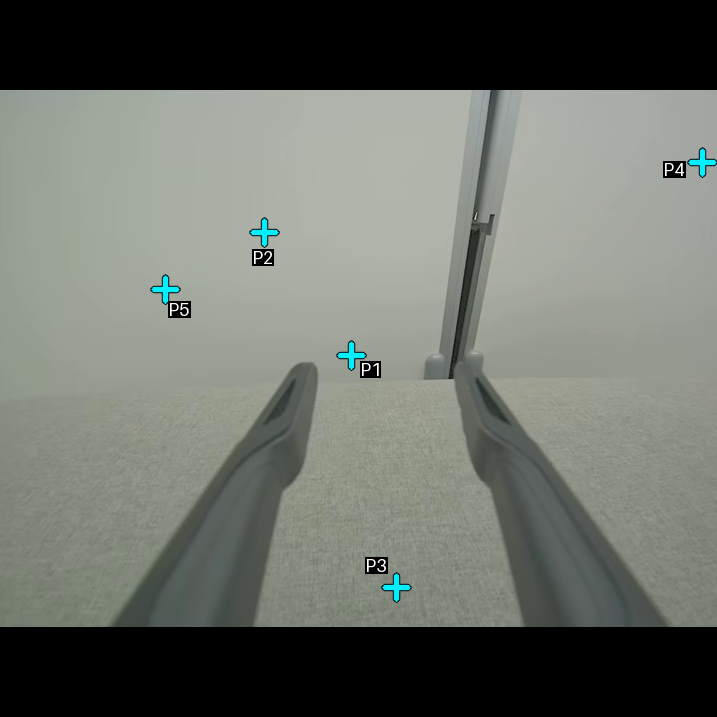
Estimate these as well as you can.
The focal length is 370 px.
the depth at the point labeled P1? 72.8 cm
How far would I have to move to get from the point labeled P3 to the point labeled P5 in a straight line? 63.7 cm
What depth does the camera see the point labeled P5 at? 65.4 cm
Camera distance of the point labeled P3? 17.5 cm
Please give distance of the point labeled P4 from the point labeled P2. 79.5 cm
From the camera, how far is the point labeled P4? 58.1 cm
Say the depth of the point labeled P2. 61.8 cm
